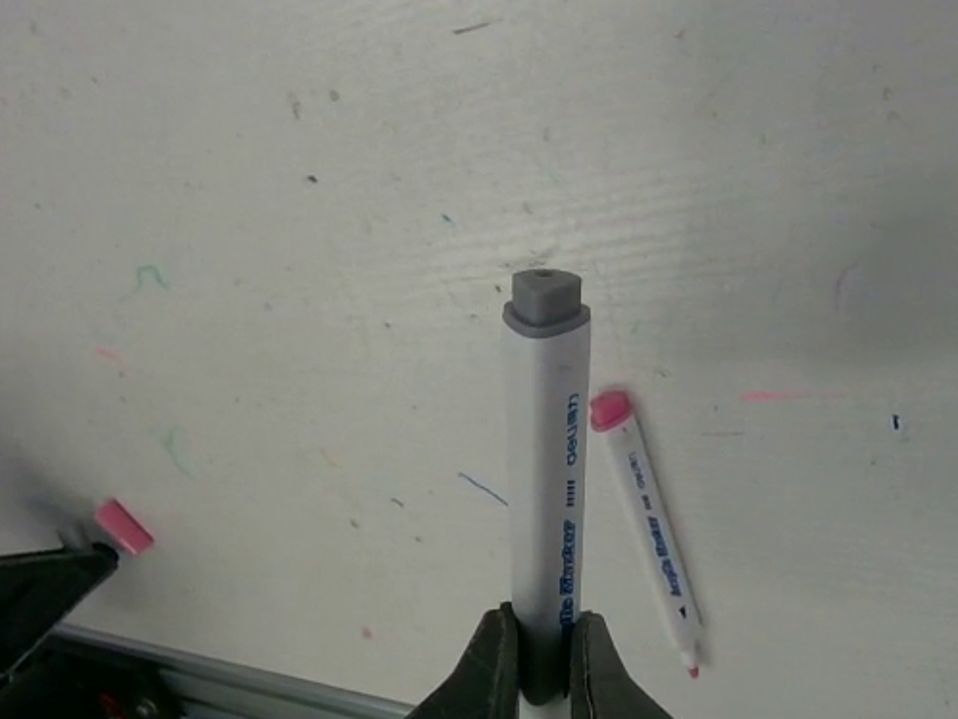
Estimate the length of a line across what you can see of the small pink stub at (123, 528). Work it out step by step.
True size ≈ 3.1 cm
Edge pixels: (101, 506), (145, 549)
Size in the image = √((145 − 101)² + (549 − 506)²) = 62 px
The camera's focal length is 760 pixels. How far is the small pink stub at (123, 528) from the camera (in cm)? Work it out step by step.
Depth = focal length × true size ÷ size in the image = 760 × 3.1 ÷ 62 = 38.0 cm
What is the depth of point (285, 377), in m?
0.28
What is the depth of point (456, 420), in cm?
25.6
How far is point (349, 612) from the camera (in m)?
0.36
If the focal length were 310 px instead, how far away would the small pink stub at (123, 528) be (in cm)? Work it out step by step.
Depth = focal length × true size ÷ size in the image = 310 × 3.1 ÷ 62 = 15.5 cm
